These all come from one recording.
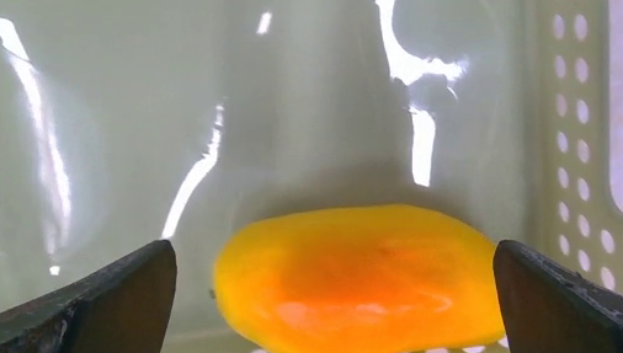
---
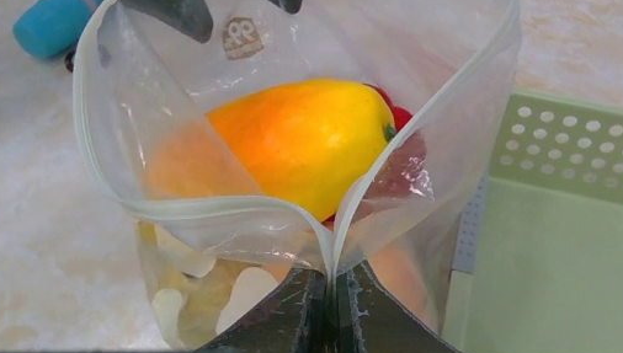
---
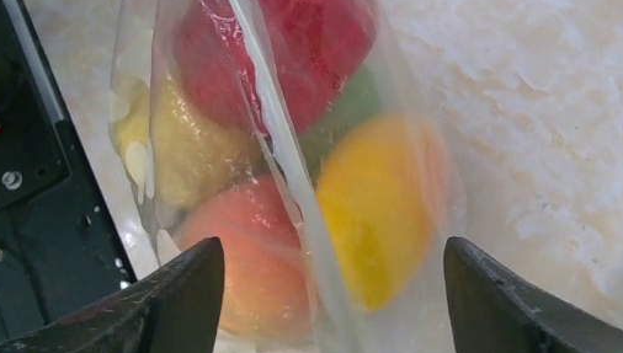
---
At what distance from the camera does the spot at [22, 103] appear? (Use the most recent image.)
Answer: 16.7in.
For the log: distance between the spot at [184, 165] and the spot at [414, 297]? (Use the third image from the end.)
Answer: 4.4in.
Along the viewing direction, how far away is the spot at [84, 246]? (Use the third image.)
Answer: 15.3in.
